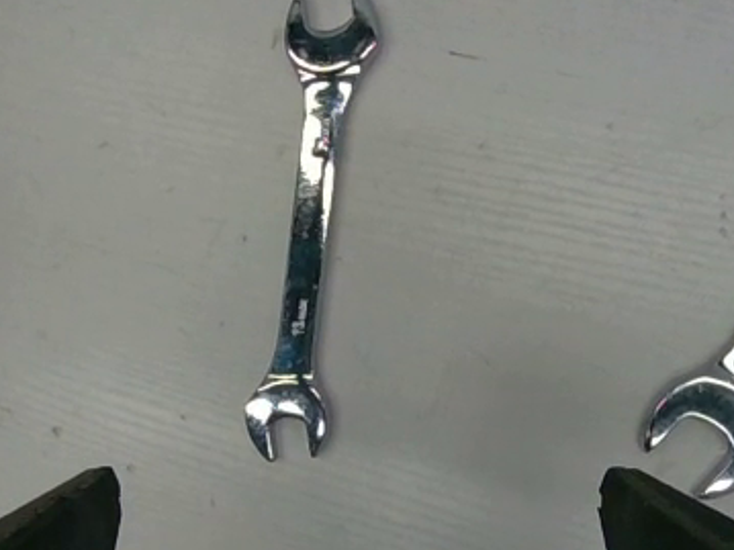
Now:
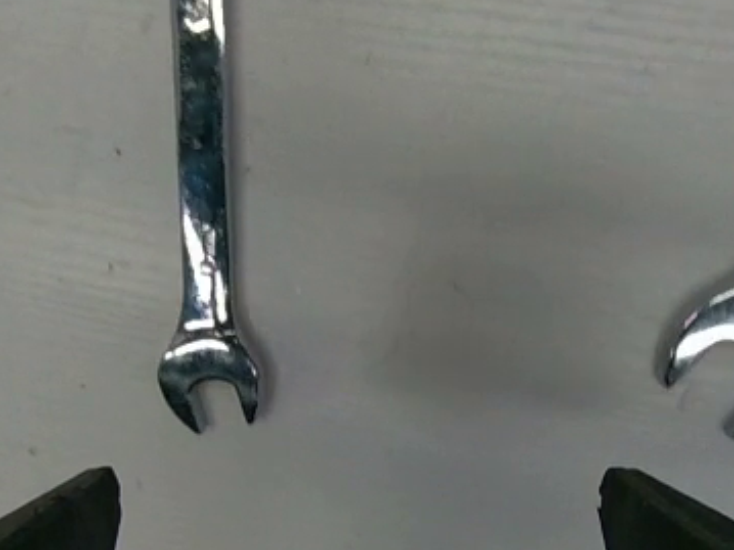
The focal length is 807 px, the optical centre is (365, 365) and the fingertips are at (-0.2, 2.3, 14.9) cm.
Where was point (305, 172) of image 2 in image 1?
[381, 265]
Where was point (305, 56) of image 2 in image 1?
[392, 183]
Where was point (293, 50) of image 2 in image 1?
[383, 178]
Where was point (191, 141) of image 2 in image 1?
[301, 233]
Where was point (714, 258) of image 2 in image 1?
[684, 355]
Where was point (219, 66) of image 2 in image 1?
[329, 184]
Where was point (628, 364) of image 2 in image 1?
[617, 433]
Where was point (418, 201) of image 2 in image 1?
[463, 296]
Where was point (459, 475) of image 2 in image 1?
[479, 518]
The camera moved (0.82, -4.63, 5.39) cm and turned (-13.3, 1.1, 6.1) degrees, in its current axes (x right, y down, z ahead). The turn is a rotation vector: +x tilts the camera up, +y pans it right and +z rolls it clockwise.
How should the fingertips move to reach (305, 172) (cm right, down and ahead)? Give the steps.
In image 1: (381, 265)
Lens distortion: small
Corrected for the turn = (381, 265) rotated by (13.3, -1.1, -6.1) degrees = (344, 65)
Shift in y = 65 - 172 = -107 px
Pixels from centre = 65 - 365 = -300 px
Depth = (focal length · move down - pixels from centre · move ahead) / shift = (807 · (-4.63) - (-300) · 5.39) / (-107) = (-3736.41 - (-1617)) / (-107) = -2119.41 / (-107) = 19.8 cm
Right of the camera = (x - centre x) · depth / focal length = (305 - 365) · 19.8 / 807 = -1.5 cm
Down from the camera = (y - centre y) · depth / focal length = (172 - 365) · 19.8 / 807 = -4.7 cm
Offset = (right, down, depth) - fingertips = (-1.5, -4.7, 19.8) - (-0.2, 2.3, 14.9) = (-1.3, -7.0, 4.9) cm
If I closed now, would that point be between the fingertips? no
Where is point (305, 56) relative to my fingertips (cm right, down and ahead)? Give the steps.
In image 1: (392, 183)
Lens distortion: small
Corrected for the turn = (392, 183) rotated by (13.3, -1.1, -6.1) degrees = (346, -30)
Shift in y = -30 - 56 = -86 px
Pixels from centre = -30 - 365 = -395 px
Depth = (focal length · move down - pixels from centre · move ahead) / shift = (807 · (-4.63) - (-395) · 5.39) / (-86) = (-3736.41 - (-2129.05)) / (-86) = -1607.36 / (-86) = 18.7 cm
Right of the camera = (x - centre x) · depth / focal length = (305 - 365) · 18.7 / 807 = -1.4 cm
Down from the camera = (y - centre y) · depth / focal length = (56 - 365) · 18.7 / 807 = -7.2 cm
Offset = (right, down, depth) - fingertips = (-1.4, -7.2, 18.7) - (-0.2, 2.3, 14.9) = (-1.2, -9.5, 3.8) cm
If I closed now, would that point be between the fingertips? no
